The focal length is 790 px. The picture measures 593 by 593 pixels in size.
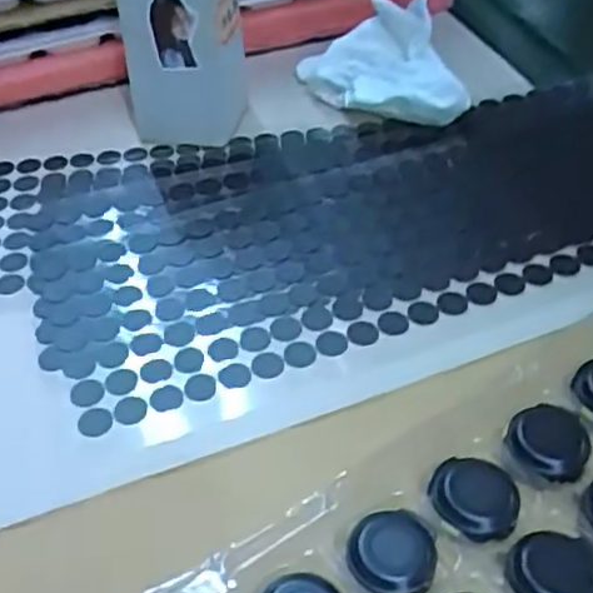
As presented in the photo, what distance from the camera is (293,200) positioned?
410 millimetres

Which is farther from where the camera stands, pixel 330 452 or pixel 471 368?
pixel 471 368

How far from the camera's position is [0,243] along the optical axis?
0.392m

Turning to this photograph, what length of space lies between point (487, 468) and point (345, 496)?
0.173ft

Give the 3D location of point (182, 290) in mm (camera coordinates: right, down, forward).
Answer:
(-54, -3, 368)

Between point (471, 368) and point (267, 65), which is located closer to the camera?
point (471, 368)

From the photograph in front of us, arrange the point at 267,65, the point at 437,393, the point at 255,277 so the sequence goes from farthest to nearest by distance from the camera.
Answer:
the point at 267,65, the point at 255,277, the point at 437,393

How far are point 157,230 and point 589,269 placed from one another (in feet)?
0.690

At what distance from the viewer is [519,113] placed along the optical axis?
1.537 feet

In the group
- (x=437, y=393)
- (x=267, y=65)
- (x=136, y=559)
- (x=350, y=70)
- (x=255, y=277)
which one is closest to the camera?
(x=136, y=559)

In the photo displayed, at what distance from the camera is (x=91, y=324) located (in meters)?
0.350

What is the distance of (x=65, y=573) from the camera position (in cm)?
27.1

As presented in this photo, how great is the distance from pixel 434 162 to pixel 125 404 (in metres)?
0.218

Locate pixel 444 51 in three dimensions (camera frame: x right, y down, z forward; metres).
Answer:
(0.101, -0.166, 0.545)

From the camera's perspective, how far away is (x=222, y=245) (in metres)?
0.389

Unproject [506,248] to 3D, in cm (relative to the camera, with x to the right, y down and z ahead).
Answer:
(10.0, -2.3, 38.0)

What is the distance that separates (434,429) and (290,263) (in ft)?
0.388

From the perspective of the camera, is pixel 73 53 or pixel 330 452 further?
pixel 73 53

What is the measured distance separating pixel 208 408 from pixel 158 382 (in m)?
0.026

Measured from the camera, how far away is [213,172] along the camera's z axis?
1.410 ft

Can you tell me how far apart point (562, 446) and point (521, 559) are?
0.168 feet

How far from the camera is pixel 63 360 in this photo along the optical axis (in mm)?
338

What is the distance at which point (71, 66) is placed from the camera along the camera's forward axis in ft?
1.582
